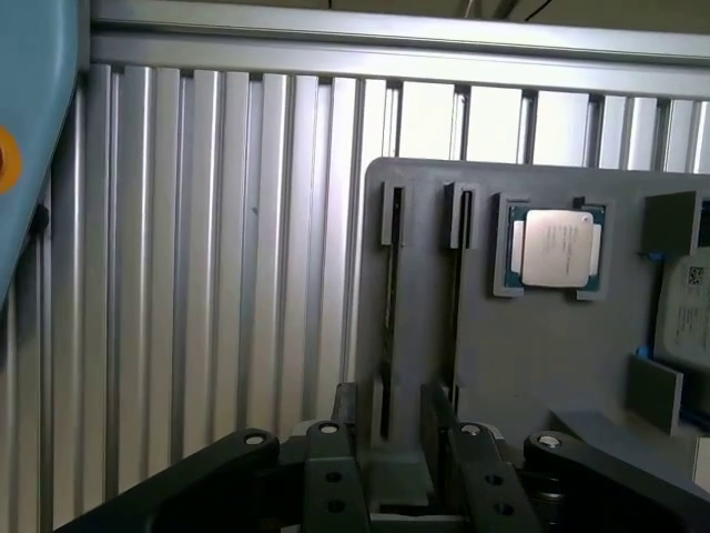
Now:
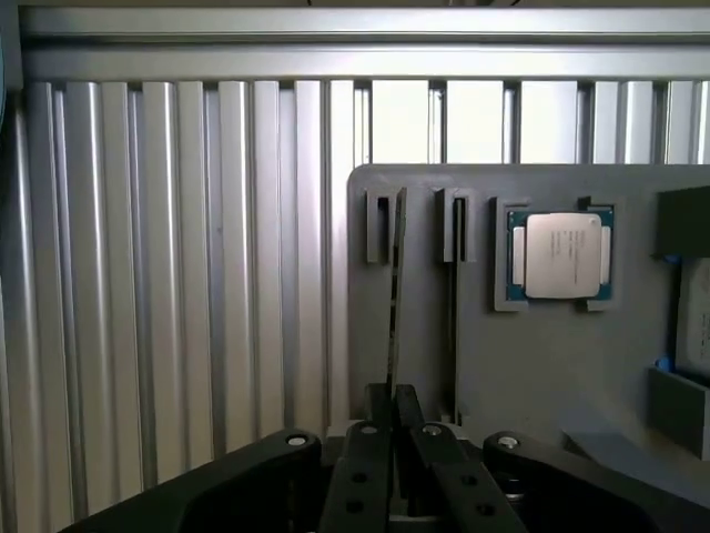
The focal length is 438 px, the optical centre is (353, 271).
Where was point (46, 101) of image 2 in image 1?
[105, 83]
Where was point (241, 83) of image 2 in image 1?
[284, 77]
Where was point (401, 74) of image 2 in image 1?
[429, 78]
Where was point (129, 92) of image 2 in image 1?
[181, 79]
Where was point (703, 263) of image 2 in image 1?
[682, 261]
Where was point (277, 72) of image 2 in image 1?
[318, 69]
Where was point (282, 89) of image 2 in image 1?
[321, 84]
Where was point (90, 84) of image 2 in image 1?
[146, 69]
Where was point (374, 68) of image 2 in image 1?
[405, 70]
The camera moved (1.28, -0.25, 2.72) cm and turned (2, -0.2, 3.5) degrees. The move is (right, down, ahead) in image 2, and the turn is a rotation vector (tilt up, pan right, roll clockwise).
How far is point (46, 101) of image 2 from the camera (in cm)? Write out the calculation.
Match in image 1: (105, 83)
Lens distortion: small
With the camera's turn undone = (105, 83) rotated by (-2, 0.2, -3.5) degrees = (100, 116)
Parallax in x = 100 − 46 = 54 px
Pixels from centre = 100 − 353 = -253 px
Depth = (focal length × move right − pixels from centre × move ahead) ÷ parallax = (438 × 1.28 − (-253) × 2.72) ÷ 54 = (560.64 − (-688.16)) ÷ 54 = 1248.8 ÷ 54 = 23.1 cm
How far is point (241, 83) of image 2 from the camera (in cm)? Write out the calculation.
Match in image 1: (284, 77)
Lens distortion: small
With the camera's turn undone = (284, 77) rotated by (-2, 0.2, -3.5) degrees = (275, 100)
Parallax in x = 275 − 241 = 34 px
Pixels from centre = 275 − 353 = -78 px
Depth = (focal length × move right − pixels from centre × move ahead) ÷ parallax = (438 × 1.28 − (-78) × 2.72) ÷ 34 = (560.64 − (-212.16)) ÷ 34 = 772.8 ÷ 34 = 22.7 cm
